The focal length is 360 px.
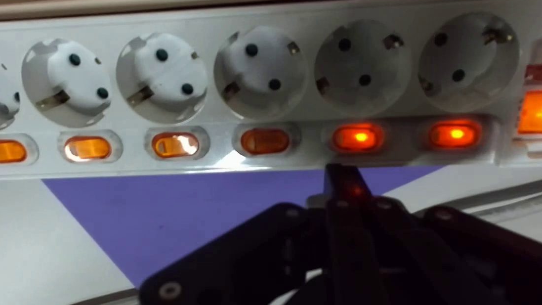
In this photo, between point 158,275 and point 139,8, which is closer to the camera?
point 158,275

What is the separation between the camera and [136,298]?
81 mm

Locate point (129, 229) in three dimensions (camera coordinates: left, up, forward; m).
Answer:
(0.091, -0.050, 0.235)

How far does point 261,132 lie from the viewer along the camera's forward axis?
0.535 ft

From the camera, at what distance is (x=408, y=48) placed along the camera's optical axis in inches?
5.74

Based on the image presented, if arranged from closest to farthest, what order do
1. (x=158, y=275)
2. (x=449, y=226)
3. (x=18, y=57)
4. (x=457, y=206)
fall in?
1. (x=158, y=275)
2. (x=449, y=226)
3. (x=18, y=57)
4. (x=457, y=206)

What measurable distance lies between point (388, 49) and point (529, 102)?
0.06 meters

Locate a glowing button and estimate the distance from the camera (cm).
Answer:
(357, 138), 16.1 cm

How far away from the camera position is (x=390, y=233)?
0.11 metres

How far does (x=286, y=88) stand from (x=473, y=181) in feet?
0.42

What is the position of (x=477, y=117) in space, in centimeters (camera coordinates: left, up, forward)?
(-8.9, 1.5, 15.5)

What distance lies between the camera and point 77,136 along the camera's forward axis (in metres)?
0.17

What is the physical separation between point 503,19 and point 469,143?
0.05m

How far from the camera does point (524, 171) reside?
8.18 inches

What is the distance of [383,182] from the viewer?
213 millimetres

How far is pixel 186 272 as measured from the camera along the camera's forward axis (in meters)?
0.09

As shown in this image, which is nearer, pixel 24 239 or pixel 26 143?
pixel 26 143

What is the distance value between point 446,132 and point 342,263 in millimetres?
99
